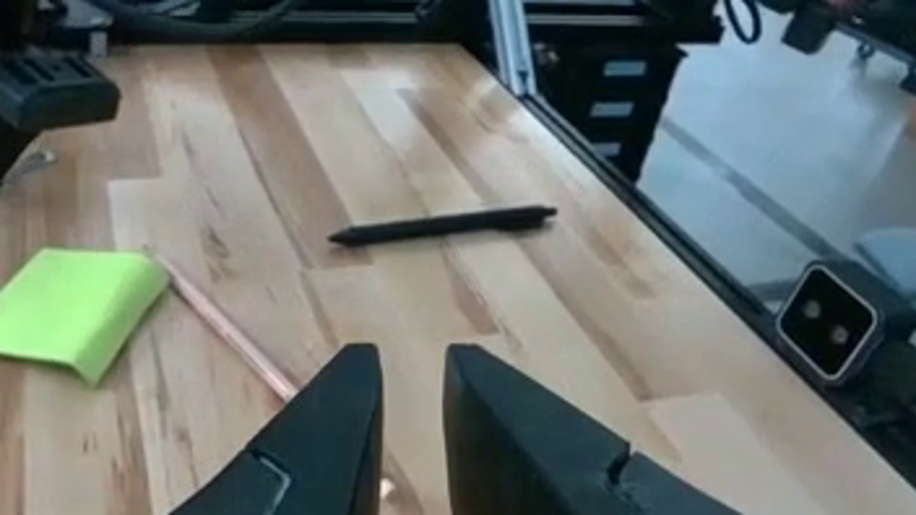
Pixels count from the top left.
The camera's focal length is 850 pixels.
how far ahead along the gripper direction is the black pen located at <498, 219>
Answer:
374 mm.
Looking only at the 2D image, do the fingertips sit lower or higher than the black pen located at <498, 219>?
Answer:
Lower.
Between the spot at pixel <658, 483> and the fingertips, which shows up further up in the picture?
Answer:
The fingertips.
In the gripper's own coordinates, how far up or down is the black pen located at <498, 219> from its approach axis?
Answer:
Down by 102 mm.
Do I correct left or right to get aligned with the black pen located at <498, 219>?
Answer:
Right.
